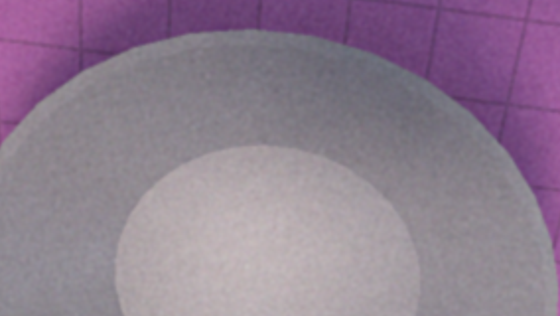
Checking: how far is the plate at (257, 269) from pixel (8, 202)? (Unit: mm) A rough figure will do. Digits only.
62

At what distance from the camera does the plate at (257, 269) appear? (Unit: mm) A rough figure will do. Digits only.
204

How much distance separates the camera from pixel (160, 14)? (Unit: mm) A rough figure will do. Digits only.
185

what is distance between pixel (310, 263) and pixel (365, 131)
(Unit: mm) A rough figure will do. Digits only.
42

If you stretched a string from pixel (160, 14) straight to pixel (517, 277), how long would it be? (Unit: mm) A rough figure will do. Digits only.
104

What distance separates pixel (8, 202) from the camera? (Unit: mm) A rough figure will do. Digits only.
185

